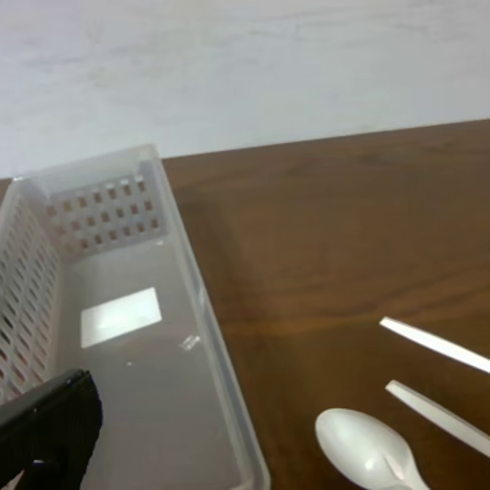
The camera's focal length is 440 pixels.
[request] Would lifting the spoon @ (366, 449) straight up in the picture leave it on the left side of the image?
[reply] no
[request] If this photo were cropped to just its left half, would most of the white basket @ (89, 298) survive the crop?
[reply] yes
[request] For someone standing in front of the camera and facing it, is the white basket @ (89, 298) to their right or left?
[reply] right
